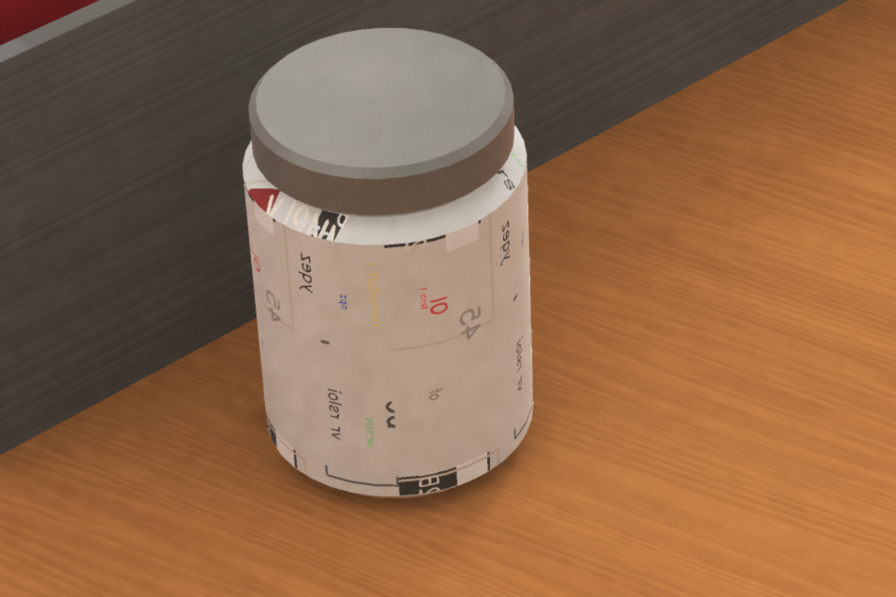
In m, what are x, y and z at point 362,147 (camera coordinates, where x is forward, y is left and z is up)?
(0.756, 0.021, 0.037)

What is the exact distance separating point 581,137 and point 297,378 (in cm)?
18.2

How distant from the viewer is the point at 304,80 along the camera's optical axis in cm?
78.0

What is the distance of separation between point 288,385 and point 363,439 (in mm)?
24

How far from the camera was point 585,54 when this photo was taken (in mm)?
925

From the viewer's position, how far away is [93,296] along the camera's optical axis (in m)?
0.83

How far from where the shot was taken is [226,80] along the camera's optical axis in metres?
0.83

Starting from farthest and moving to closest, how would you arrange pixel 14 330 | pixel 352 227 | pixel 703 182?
pixel 703 182, pixel 14 330, pixel 352 227

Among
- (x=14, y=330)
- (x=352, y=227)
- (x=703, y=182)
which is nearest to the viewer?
(x=352, y=227)

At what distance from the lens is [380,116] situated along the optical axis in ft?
2.51

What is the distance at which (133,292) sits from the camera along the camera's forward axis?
84.2 centimetres

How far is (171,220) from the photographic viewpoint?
2.753 feet

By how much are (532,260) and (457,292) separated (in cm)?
12.8

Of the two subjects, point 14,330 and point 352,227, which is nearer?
point 352,227

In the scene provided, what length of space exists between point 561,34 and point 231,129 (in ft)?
0.41

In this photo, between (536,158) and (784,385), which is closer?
(784,385)

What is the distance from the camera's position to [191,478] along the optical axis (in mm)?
825

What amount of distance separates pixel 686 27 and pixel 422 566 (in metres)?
0.23

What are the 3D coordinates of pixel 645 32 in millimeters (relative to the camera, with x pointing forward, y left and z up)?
(940, -61, 82)

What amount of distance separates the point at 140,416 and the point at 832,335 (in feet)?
0.64

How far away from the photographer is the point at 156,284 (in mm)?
847

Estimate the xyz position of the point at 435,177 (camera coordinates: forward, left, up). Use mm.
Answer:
(752, 3, 30)
